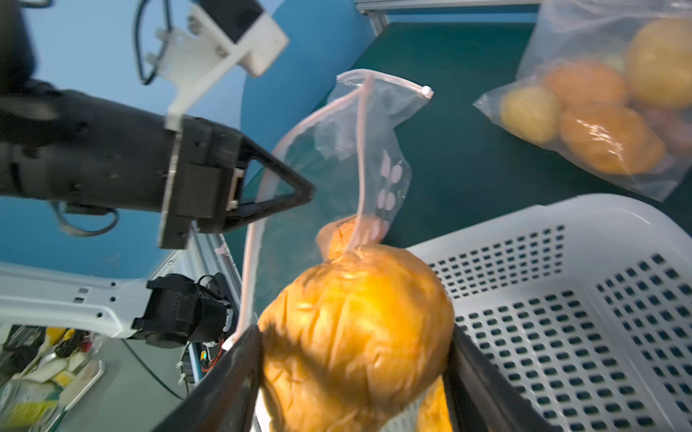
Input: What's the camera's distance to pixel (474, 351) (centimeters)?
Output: Approximately 7.7 centimeters.
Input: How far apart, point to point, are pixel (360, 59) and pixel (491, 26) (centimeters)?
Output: Close to 31.1 centimeters.
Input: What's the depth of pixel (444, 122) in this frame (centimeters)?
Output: Around 43.5 centimeters.
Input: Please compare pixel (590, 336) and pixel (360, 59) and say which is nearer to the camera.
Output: Pixel (590, 336) is nearer.
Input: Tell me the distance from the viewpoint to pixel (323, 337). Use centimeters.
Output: Depth: 7.7 centimeters.
